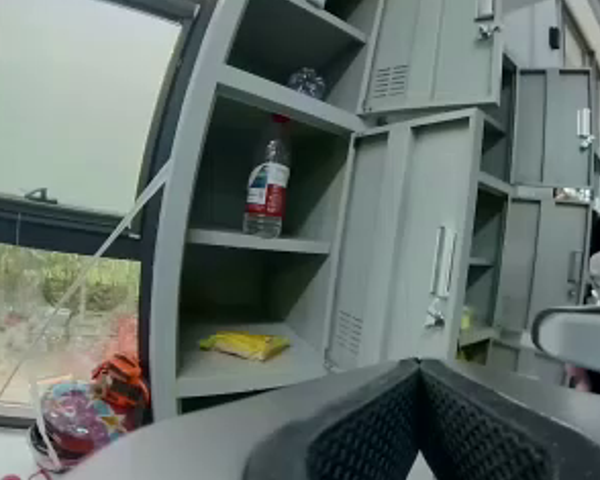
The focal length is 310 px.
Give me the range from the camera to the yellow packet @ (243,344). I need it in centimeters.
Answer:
Its depth is about 55.6 centimeters.
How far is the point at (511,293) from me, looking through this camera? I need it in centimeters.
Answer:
The depth is 80.7 centimeters.
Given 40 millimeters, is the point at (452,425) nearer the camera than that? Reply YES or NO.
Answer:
NO.
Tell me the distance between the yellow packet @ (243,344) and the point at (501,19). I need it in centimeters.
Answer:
69.4 centimeters or so.
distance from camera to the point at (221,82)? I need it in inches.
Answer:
Somewhere near 17.1 inches.
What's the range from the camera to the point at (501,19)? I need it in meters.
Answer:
Somewhere near 0.340 meters.
